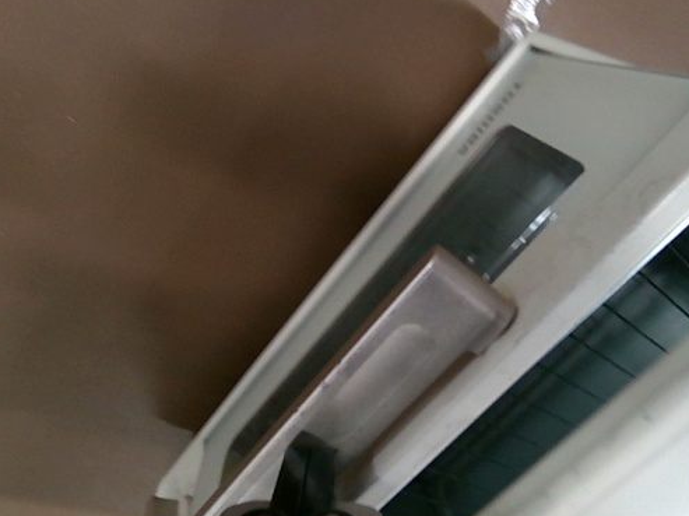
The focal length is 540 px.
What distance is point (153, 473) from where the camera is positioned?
396mm

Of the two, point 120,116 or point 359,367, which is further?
point 120,116

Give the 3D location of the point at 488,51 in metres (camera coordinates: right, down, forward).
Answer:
(0.077, -0.110, 0.290)

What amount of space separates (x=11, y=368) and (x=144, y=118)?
0.575 ft

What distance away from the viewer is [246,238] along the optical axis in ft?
1.02

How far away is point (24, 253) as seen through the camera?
0.28 meters

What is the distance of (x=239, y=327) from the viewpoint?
34.4 centimetres

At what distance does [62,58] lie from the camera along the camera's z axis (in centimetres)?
24.0

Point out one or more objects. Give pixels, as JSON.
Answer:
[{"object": "white oven door", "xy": [489, 278]}]

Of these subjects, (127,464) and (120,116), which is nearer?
(120,116)

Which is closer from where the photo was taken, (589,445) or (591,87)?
(589,445)

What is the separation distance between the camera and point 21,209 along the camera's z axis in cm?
26.9

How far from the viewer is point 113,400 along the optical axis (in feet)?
1.15

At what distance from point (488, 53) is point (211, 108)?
0.484 feet

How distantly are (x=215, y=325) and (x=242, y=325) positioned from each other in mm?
17

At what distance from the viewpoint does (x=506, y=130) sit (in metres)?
0.24

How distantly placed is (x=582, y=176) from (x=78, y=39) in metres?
0.21

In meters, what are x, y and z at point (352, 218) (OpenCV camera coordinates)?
(0.005, -0.023, 0.322)
